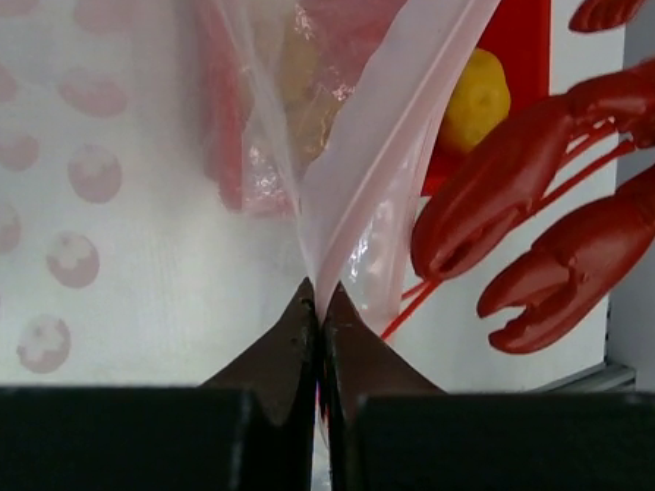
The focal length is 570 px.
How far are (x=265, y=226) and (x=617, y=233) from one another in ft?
0.875

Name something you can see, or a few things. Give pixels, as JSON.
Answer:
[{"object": "zipper", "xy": [416, 135]}]

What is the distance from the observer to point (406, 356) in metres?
0.534

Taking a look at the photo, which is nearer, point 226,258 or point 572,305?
point 572,305

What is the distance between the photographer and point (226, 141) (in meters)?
0.388

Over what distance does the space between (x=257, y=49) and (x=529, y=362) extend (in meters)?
0.470

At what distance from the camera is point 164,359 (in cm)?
39.6

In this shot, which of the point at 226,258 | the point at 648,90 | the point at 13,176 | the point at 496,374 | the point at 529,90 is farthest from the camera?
the point at 496,374

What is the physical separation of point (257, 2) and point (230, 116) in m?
0.079

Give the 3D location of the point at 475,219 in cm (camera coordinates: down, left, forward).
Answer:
(-1.0, -5.1, 19.9)

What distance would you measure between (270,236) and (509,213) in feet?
0.826

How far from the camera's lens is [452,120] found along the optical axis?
0.464 meters

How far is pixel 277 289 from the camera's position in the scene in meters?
0.439

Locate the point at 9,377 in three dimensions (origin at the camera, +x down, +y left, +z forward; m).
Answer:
(0.078, 0.190, 0.341)

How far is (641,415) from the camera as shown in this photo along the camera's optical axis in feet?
0.110

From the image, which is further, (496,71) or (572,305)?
(496,71)

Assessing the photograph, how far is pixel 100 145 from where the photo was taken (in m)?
0.349

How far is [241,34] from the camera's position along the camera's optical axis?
1.230ft
